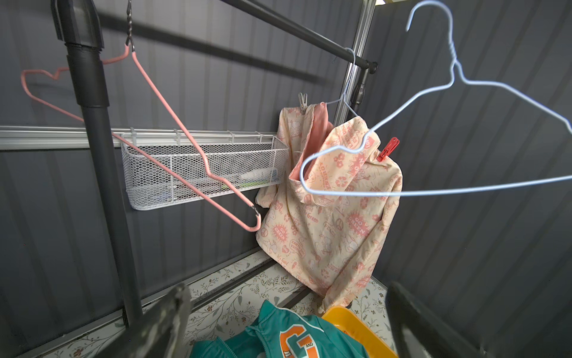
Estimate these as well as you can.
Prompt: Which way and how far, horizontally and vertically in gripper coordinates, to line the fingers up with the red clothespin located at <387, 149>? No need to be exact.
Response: 22 cm right, 6 cm down

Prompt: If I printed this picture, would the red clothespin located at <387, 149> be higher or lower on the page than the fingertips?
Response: higher

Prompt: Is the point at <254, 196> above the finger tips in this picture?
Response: yes

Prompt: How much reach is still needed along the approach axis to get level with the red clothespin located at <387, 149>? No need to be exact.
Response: 36 cm

